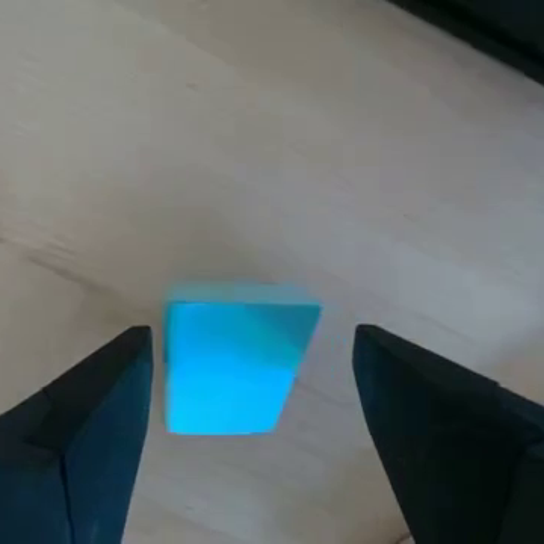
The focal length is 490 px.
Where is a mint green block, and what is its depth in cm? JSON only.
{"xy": [238, 363], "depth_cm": 10.3}
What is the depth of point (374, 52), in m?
0.117
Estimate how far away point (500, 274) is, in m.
0.123
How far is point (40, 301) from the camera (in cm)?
12.0
